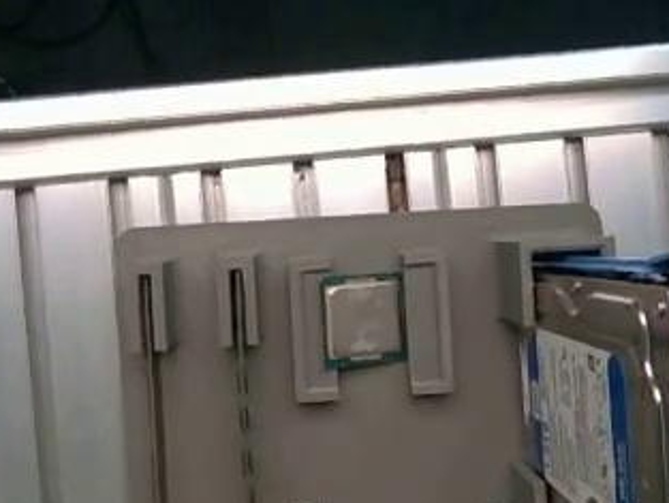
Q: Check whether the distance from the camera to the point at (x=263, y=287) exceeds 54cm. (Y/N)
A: N.
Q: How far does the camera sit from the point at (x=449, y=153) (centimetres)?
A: Roughly 36.6cm.
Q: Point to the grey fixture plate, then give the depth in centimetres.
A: (x=201, y=444), 35.6cm
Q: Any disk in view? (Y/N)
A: Y.
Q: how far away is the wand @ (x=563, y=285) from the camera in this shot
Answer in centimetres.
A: No wand in view, so I can't say.
